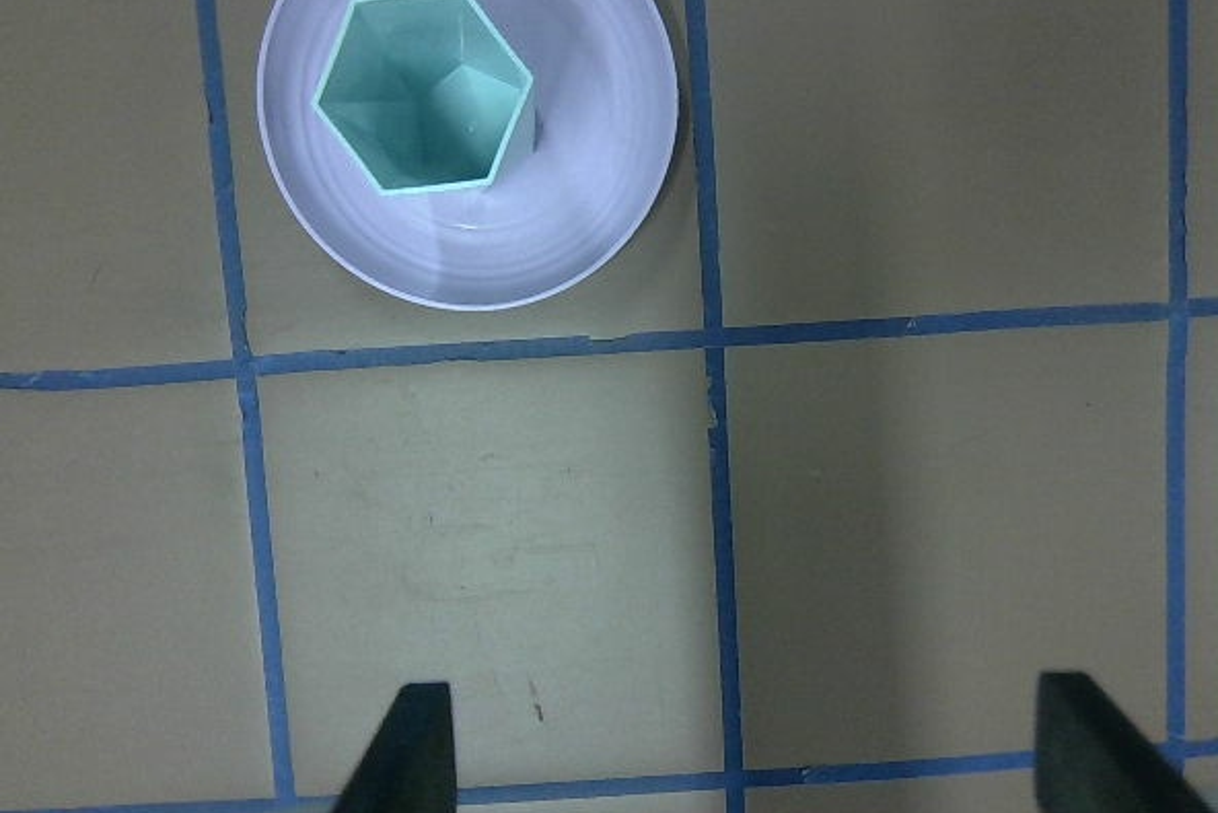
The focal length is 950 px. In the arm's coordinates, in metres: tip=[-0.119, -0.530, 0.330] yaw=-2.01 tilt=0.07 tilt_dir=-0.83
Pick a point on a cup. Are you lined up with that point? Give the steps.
Cup: pixel (424, 87)
Where the gripper would land: (677, 433)
Error right in the image ≈ -0.120 m
Error up in the image ≈ 0.177 m
Image right, in the arm's axes = (cos(yaw), sin(yaw)) = (cos(-2.01), sin(-2.01)) = (-0.425, -0.905)
Image up, in the arm's axes = (-sin(yaw), cos(yaw)) = (0.905, -0.425)
Move = error right · image right + error up · image up = -0.120 · (-0.425, -0.905) + 0.177 · (0.905, -0.425) = (0.211, 0.033) m
Target = tip + move = (-0.119, -0.530) + (0.211, 0.033) = (0.092, -0.497) m
Distance to move = √(0.211² + 0.033²) = 0.214 m
Lined up (within 0.02 m)? 0.214 ≥ 0.02, so no
